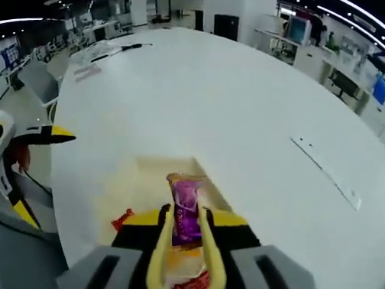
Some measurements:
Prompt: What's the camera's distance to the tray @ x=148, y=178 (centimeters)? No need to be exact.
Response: ~29 cm

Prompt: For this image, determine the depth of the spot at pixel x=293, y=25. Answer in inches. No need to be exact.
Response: ~55 in

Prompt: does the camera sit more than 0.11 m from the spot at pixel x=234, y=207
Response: Yes

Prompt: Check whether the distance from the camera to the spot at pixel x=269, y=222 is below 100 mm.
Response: No

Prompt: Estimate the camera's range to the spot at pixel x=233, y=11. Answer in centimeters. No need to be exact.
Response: ~193 cm

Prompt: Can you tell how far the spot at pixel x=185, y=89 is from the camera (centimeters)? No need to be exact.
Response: ~49 cm

